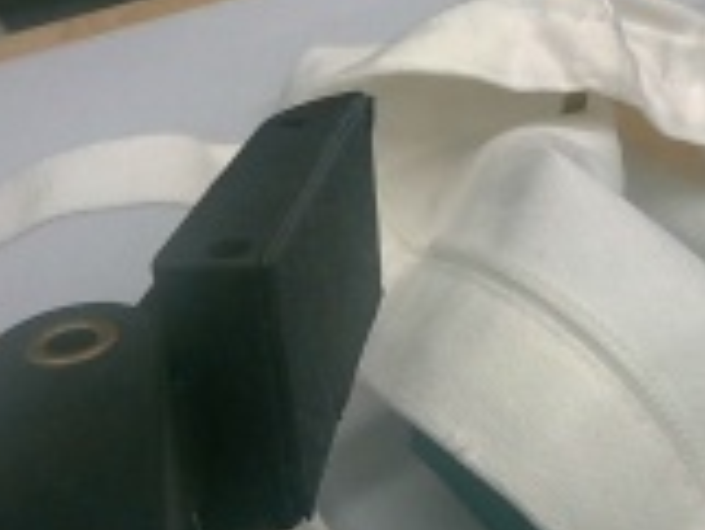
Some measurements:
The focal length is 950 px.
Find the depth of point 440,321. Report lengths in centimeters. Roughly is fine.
That's 17 cm.
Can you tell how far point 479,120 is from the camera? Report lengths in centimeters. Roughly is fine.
Estimated at 26 cm.
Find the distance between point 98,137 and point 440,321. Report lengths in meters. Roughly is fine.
Around 0.26 m, point to point.
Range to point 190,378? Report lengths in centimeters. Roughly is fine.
The camera is 8 cm from point 190,378.
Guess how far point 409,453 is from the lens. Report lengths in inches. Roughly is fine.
11 in, roughly.
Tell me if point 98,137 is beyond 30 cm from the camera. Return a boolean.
True
